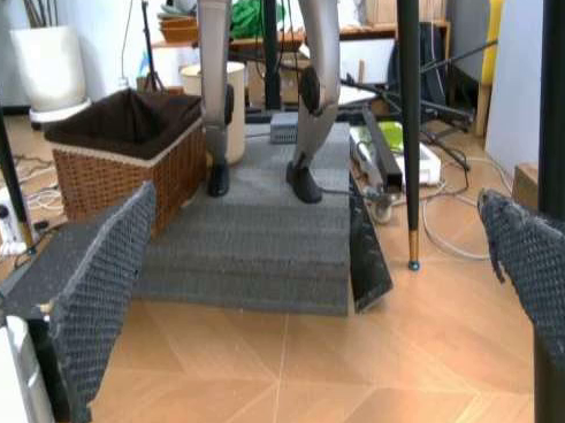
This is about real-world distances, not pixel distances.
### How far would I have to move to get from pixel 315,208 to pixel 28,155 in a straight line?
175.5 centimetres

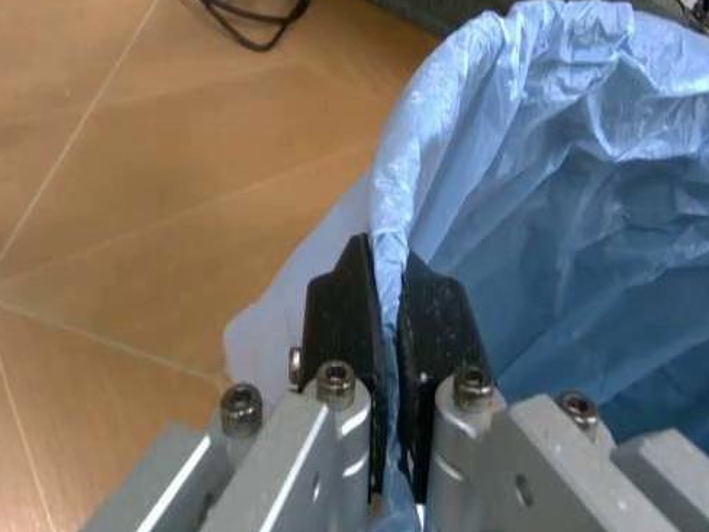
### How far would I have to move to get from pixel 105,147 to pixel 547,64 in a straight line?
44.3 centimetres

